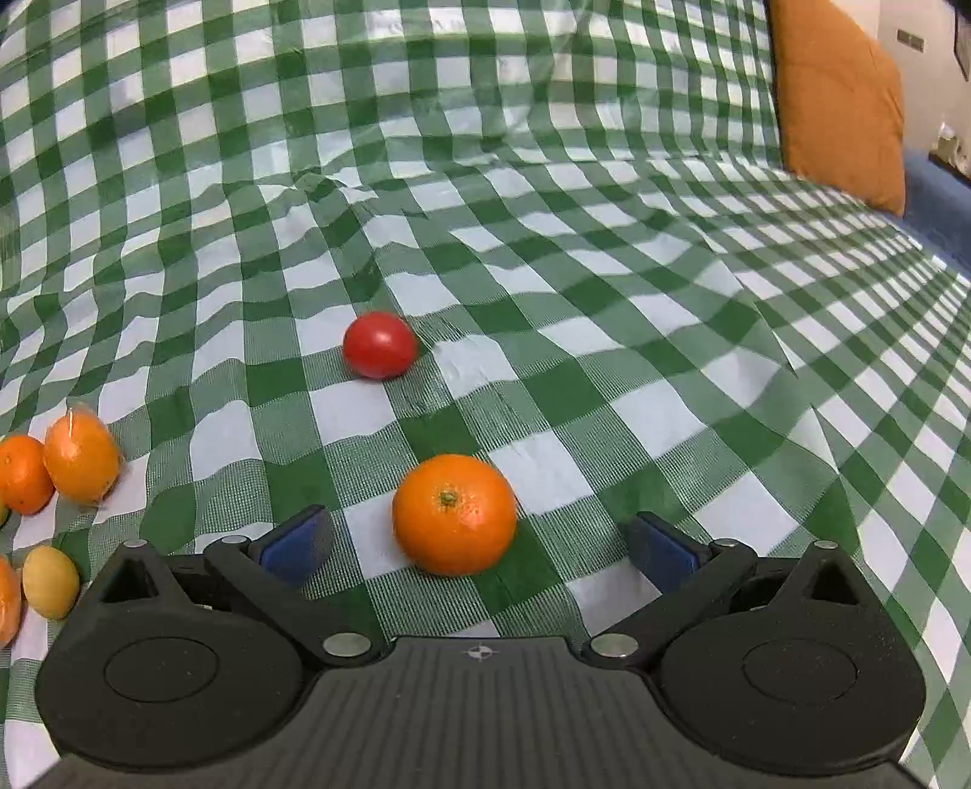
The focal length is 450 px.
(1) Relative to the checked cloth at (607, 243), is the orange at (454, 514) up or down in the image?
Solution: down
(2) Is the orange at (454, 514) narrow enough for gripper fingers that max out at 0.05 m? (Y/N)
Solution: Y
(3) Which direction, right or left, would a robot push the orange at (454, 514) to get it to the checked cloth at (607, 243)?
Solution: right
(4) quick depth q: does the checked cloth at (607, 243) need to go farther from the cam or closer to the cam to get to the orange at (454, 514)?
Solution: closer
